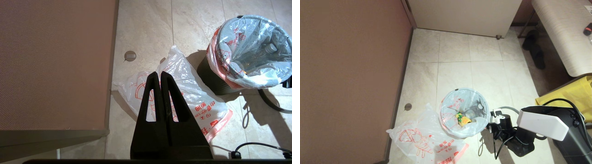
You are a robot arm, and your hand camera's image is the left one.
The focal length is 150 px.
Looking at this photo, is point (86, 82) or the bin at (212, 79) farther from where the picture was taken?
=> The bin at (212, 79).
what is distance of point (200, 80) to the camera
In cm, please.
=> 60.9 cm.
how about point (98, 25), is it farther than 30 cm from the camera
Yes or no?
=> Yes.
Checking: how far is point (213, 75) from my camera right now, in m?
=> 0.549 m.
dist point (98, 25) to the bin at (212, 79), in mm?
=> 456 mm.
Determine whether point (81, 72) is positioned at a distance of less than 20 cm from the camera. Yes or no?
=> No.
